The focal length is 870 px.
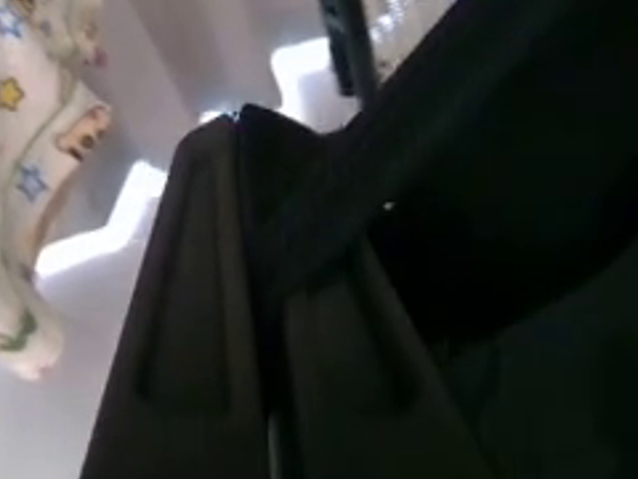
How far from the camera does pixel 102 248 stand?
1.331 meters

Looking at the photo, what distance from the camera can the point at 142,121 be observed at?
4.294 ft

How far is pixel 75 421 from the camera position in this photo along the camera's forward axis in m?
1.185

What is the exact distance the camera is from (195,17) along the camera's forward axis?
1.264m

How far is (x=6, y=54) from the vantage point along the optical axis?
58.5 centimetres

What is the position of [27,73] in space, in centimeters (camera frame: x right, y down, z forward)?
(-21.1, -12.0, 60.1)

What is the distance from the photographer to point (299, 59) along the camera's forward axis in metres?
1.463

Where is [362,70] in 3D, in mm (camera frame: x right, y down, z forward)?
(38, -156, 815)

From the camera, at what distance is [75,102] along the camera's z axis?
0.632 metres

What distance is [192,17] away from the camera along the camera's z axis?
1.259 m

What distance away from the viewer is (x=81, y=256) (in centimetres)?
132.7

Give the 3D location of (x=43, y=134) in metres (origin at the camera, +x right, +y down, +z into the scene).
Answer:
(-0.203, -0.076, 0.617)
